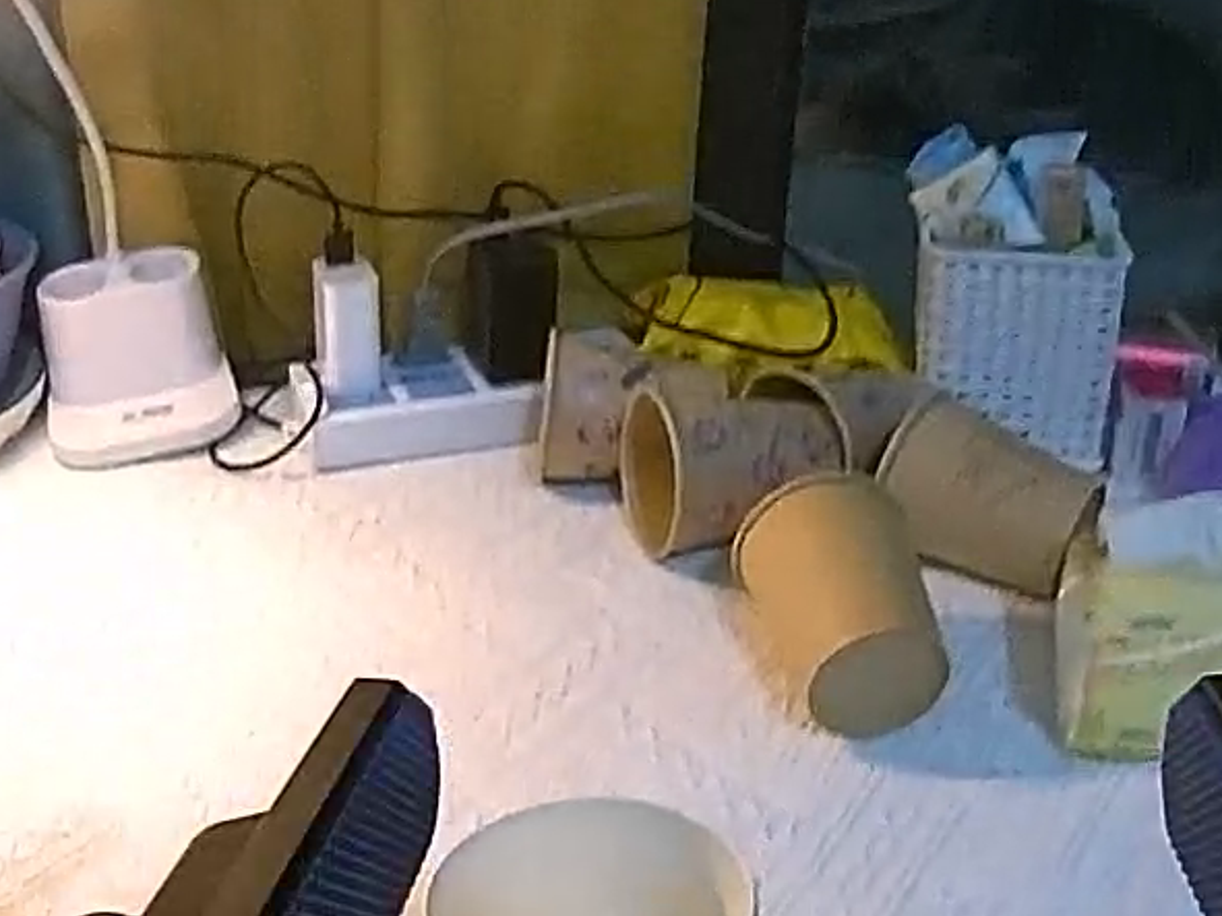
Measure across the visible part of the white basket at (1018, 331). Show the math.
Actual size ≈ 9.8 cm
Opposite edges: (916, 343), (1114, 356)
Size in pixels = √((1114 - 916)² + (356 - 343)²) = 198 px
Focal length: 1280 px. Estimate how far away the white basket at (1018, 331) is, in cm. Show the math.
Depth = focal length · actual size / size in pixels = 1280 · 9.8 / 198 = 63.4 cm
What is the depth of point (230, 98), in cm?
59.8
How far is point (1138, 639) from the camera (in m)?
0.416
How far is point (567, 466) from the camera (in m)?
0.583
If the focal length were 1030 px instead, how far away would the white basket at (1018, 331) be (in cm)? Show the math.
Depth = focal length · actual size / size in pixels = 1030 · 9.8 / 198 = 51.0 cm
